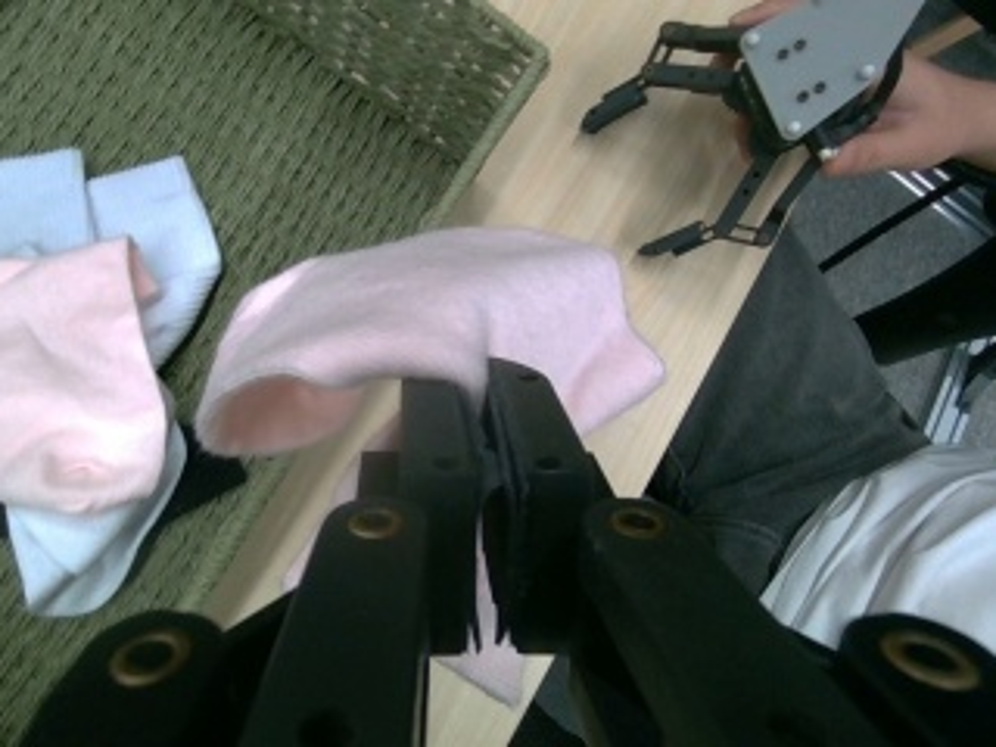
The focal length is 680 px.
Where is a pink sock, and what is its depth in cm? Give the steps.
Pixel: (35, 319)
Opposite edges: (31, 259), (60, 510)
Span in the image = sqrt((60 - 31)^2 + (510 - 259)^2) = 253 px
Actual span: about 10.7 cm
Distance = focal length * actual span / span in the image = 680 * 10.7 / 253 = 28.8 cm
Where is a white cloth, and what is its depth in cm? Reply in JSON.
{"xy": [929, 543], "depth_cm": 41.1}
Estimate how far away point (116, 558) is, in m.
0.303
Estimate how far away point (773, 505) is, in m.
0.500
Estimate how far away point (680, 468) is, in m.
0.544
